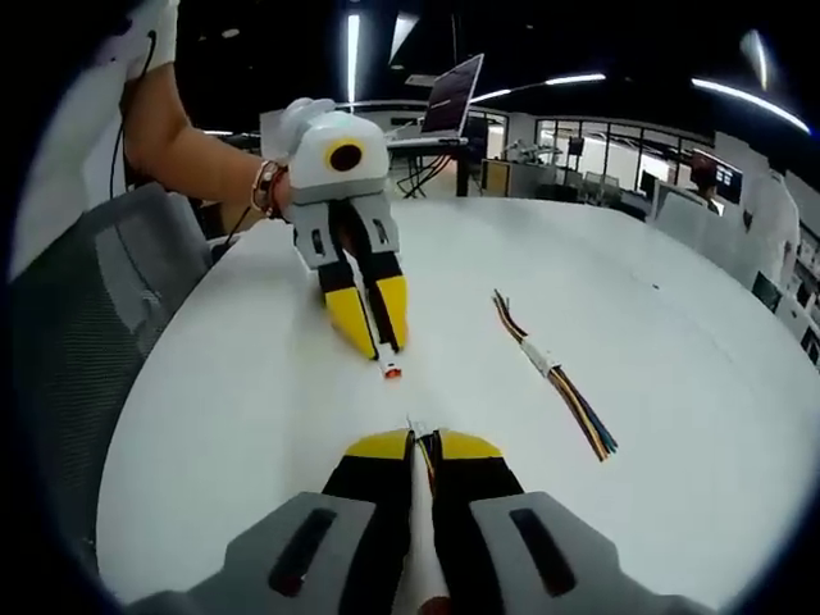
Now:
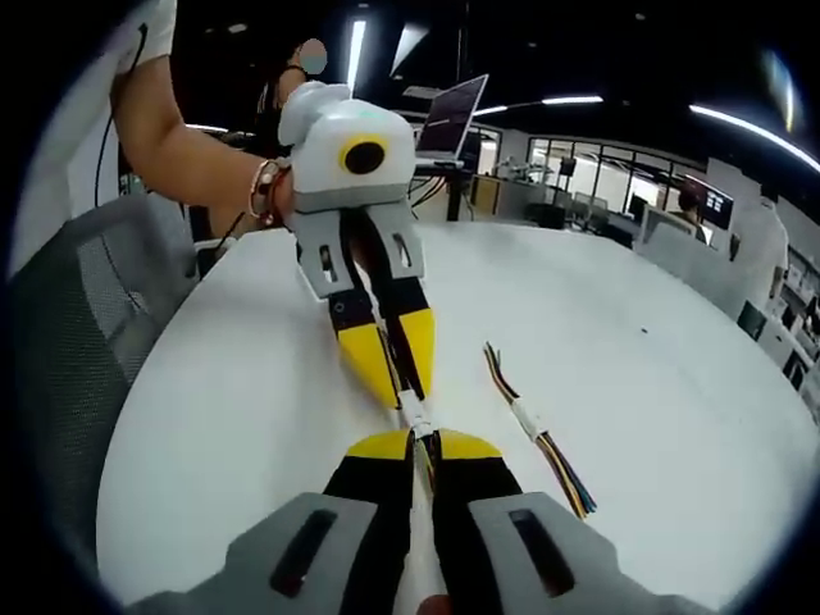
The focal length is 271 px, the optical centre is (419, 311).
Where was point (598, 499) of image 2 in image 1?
[618, 440]
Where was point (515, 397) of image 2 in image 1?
[524, 336]
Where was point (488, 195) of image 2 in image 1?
[499, 179]
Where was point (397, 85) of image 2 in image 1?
[399, 74]
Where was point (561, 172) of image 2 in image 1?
[570, 152]
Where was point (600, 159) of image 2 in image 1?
[608, 138]
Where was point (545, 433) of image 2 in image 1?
[557, 367]
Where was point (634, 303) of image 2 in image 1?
[645, 265]
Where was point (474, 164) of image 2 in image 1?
[483, 148]
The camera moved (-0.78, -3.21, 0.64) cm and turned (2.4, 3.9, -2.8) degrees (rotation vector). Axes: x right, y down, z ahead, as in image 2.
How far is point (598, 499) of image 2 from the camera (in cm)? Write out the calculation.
In image 1: (618, 440)
Lens distortion: too large to triangulate
Estimated depth ≈ 10.9 cm
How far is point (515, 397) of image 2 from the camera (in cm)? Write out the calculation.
In image 1: (524, 336)
Lens distortion: too large to triangulate
Estimated depth ≈ 18.3 cm
